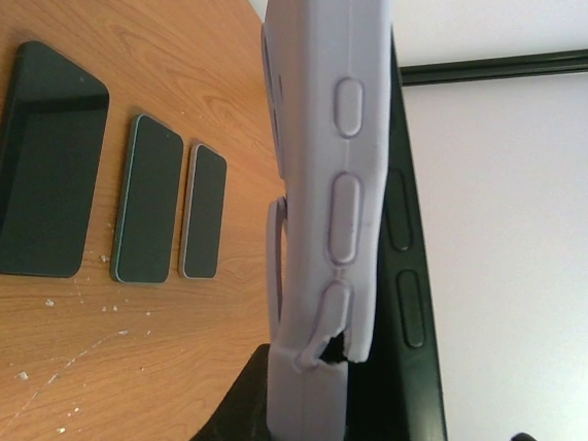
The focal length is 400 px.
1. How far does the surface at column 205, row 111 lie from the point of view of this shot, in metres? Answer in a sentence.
The distance between the lens and the surface at column 205, row 111 is 0.47 m.
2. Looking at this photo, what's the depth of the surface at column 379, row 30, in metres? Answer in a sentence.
The picture puts the surface at column 379, row 30 at a depth of 0.05 m.
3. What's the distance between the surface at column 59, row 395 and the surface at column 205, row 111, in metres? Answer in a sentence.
Going straight from the surface at column 59, row 395 to the surface at column 205, row 111 covers 0.32 m.
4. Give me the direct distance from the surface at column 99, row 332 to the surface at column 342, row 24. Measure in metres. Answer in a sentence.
The vector from the surface at column 99, row 332 to the surface at column 342, row 24 has a length of 0.33 m.
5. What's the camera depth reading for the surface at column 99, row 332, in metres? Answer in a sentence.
In camera coordinates, the surface at column 99, row 332 has a depth of 0.31 m.
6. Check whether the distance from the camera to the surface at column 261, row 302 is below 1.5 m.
yes
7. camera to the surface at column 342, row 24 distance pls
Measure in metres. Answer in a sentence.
Looking through the camera, the surface at column 342, row 24 is about 0.05 m away.
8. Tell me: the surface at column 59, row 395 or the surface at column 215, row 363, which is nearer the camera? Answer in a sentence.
Of the surface at column 59, row 395 and the surface at column 215, row 363, the one in front from the camera's view is the surface at column 59, row 395.
